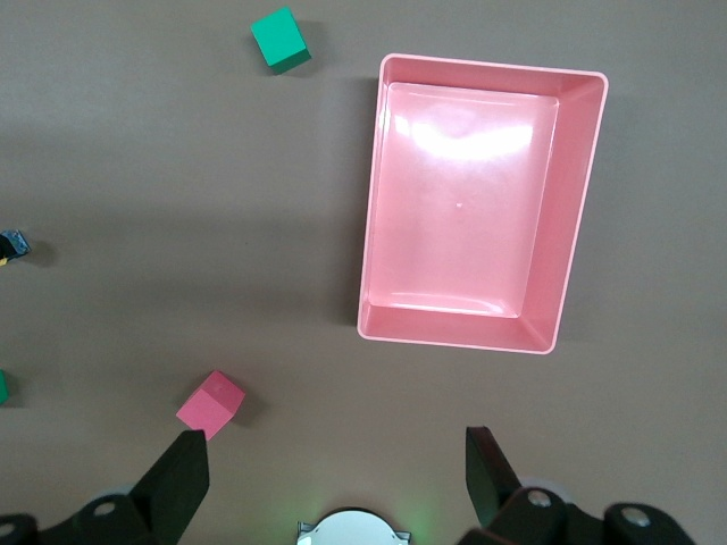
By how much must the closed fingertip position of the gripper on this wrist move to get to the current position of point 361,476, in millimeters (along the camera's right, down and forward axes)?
(4, 263, 536)

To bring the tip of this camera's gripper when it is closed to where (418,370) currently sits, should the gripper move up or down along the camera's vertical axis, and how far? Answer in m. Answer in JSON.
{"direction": "down", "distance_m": 0.083}

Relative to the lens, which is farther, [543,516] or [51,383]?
[51,383]

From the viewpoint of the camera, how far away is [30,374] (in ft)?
2.197

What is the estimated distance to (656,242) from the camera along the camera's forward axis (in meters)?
0.593

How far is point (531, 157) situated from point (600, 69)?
13.1cm

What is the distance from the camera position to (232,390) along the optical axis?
2.127 feet

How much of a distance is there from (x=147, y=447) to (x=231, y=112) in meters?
0.534

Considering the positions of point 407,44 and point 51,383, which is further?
point 51,383

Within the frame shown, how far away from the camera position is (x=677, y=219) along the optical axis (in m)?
0.585

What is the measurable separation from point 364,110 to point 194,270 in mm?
321

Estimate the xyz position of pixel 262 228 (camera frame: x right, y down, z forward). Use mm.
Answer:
(-141, -63, 604)

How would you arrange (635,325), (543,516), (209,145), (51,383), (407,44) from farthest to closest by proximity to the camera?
(51,383), (635,325), (209,145), (407,44), (543,516)

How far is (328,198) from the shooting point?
0.591 meters

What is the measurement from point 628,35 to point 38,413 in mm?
994

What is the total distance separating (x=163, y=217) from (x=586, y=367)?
643mm

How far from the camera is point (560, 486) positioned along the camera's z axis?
2.279ft

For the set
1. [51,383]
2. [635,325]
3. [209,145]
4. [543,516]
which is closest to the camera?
[543,516]

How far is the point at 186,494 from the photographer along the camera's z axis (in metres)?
0.132

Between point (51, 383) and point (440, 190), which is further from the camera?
point (51, 383)

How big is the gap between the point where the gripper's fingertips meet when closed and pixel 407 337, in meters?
0.382

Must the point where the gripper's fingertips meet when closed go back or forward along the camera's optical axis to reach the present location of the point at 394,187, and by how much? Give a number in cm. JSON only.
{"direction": "forward", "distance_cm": 42.1}

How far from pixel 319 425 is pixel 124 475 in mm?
339

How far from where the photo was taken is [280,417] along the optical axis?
2.220ft

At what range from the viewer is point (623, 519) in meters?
0.095

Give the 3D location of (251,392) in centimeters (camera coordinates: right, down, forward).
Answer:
(-17.4, 17.9, 66.7)

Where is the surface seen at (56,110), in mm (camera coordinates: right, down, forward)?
(-407, -215, 571)
